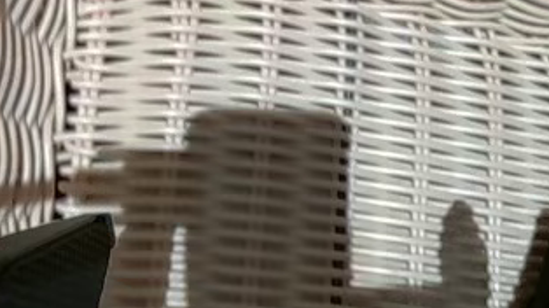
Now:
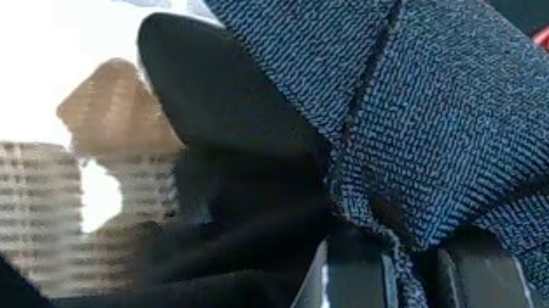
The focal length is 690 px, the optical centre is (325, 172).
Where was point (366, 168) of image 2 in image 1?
moved
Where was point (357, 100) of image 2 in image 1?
moved
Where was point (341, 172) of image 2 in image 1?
moved
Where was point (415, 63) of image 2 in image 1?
moved
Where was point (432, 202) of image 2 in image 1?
moved
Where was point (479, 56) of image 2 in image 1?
moved
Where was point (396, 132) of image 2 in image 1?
moved
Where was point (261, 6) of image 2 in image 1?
moved
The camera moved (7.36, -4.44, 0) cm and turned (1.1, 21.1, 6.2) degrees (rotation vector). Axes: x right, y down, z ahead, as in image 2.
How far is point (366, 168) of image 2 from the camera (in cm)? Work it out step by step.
Match in image 1: it moved, so can't triangulate
Estimated depth ≈ 9.7 cm
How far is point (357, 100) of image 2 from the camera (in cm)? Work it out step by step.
Match in image 1: it moved, so can't triangulate
Estimated depth ≈ 9.8 cm
